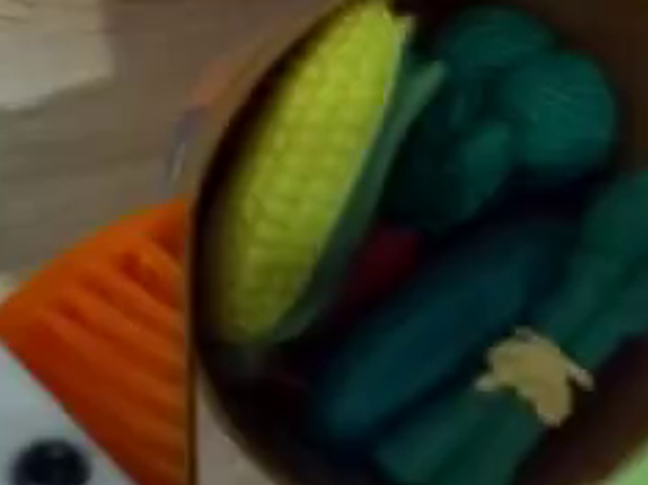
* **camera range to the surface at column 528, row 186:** 274 mm.
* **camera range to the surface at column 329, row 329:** 260 mm.
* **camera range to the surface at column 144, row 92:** 302 mm.
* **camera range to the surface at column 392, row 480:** 250 mm.
